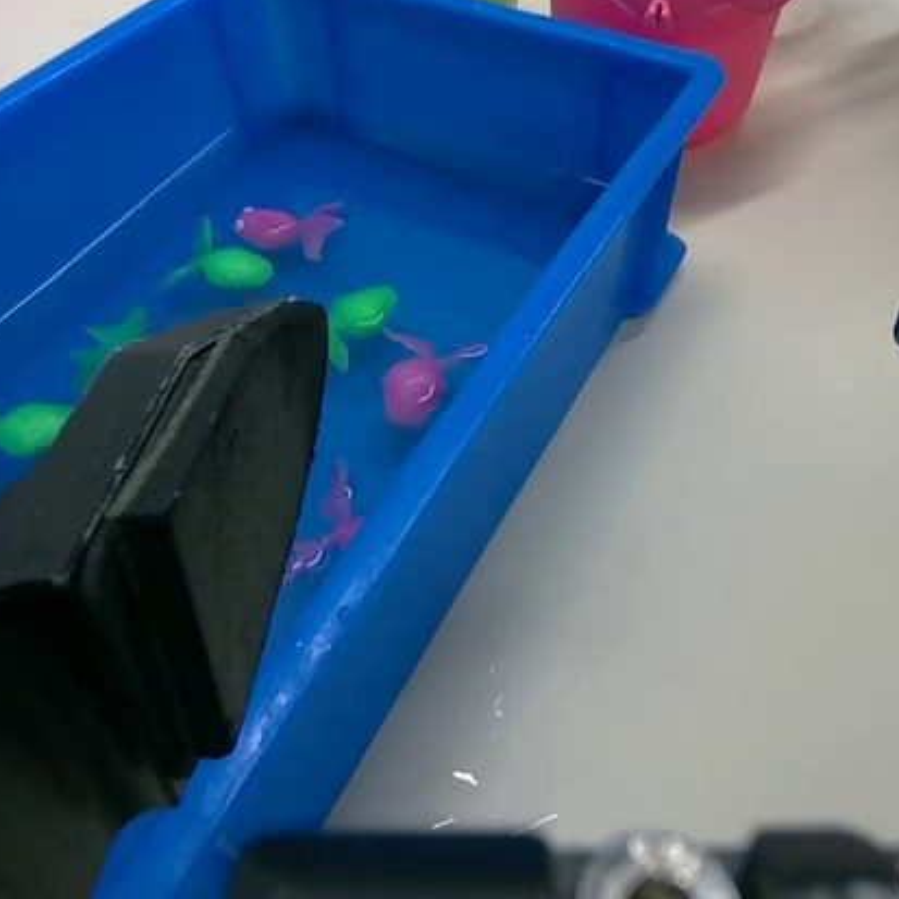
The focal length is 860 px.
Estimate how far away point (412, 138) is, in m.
0.346
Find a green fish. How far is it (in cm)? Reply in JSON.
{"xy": [31, 425], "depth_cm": 25.9}
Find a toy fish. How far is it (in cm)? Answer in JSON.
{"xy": [414, 386], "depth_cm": 26.9}
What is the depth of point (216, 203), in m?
0.317
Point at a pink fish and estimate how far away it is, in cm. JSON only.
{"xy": [268, 229], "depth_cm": 31.5}
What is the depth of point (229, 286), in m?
0.301
